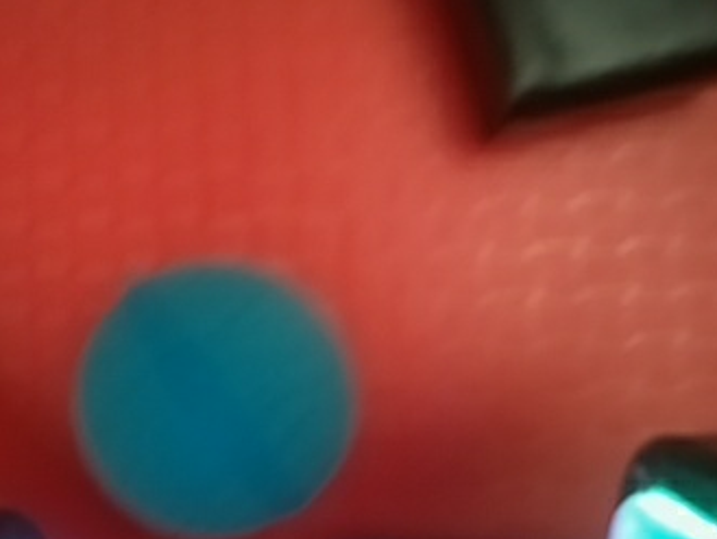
The distance between the camera and the surface at <709, 12> comes out to 10 cm.
The surface at <273, 522> lies at roughly 12 cm from the camera.
Seen from the camera, the surface at <432, 363> lies at a depth of 12 cm.
Looking through the camera, the surface at <606, 348> is about 12 cm away.
Seen from the camera, the surface at <404, 496> lies at a depth of 12 cm.
The surface at <83, 64> is at a depth of 13 cm.
The distance from the camera to the surface at <175, 433> is 12 cm.
